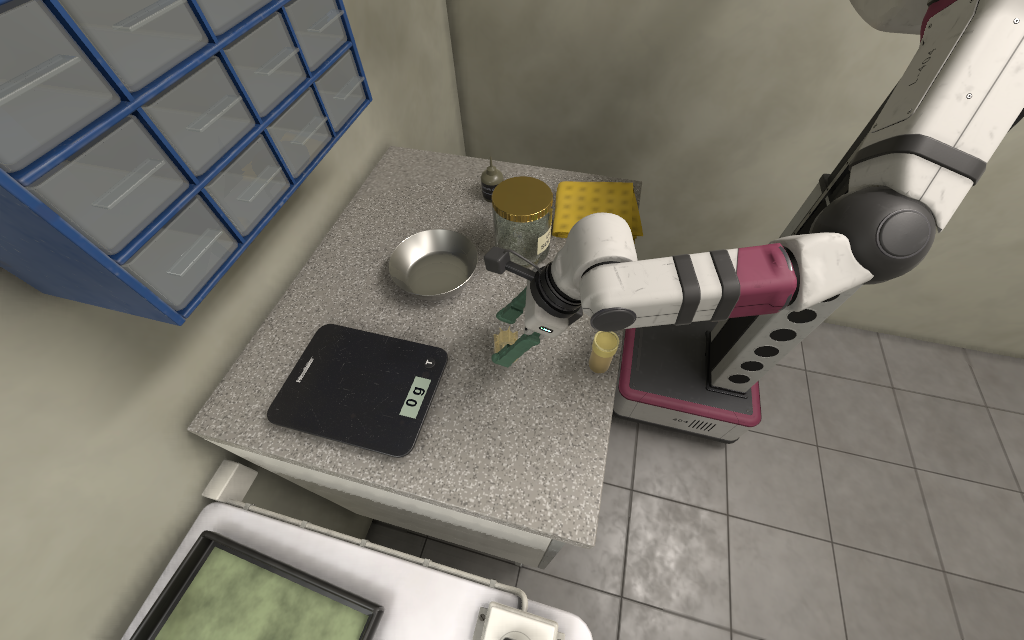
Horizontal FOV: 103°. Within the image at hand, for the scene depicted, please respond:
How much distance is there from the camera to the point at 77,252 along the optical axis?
29.4cm

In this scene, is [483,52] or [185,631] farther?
[483,52]

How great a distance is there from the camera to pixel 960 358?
5.160 ft

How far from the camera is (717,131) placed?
46.24 inches

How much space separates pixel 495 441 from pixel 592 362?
17.9 cm

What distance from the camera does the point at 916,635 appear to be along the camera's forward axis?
3.641 feet

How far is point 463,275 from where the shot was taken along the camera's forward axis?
72.0 cm

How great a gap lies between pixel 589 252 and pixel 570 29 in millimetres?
957

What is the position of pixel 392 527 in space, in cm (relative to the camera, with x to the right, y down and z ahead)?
(-37.7, 65.5, 128.6)

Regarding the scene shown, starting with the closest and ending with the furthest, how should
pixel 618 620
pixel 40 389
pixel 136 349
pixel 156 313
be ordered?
pixel 156 313 → pixel 40 389 → pixel 136 349 → pixel 618 620

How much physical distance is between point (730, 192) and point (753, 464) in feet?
2.97

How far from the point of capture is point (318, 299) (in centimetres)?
70.1

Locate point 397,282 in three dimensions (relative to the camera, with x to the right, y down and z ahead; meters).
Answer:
(-0.190, -0.062, 0.676)

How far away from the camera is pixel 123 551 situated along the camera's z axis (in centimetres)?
52.7

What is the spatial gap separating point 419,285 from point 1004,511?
190.9 centimetres

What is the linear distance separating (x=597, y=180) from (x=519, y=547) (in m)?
0.73

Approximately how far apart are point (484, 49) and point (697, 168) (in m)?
0.73

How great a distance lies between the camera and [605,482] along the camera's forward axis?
1.35m

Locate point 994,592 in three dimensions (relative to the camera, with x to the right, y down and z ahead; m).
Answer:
(1.372, 0.775, 1.159)

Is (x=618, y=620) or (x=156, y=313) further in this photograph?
(x=618, y=620)

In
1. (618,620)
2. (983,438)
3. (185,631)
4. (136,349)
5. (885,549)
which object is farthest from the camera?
(983,438)

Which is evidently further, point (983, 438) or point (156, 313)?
point (983, 438)

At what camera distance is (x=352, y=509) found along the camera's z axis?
1.06 m
